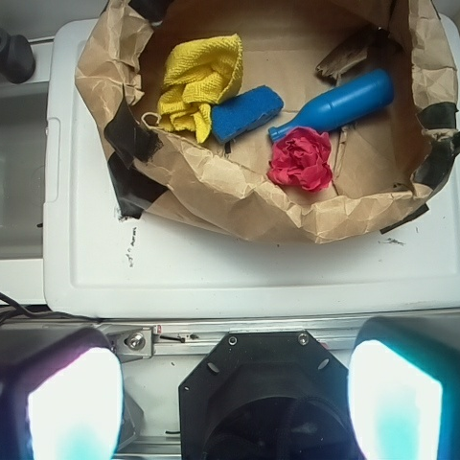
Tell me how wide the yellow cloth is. About 62 millimetres
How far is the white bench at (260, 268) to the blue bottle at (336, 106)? About 153 millimetres
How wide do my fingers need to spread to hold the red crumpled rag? About 48 millimetres
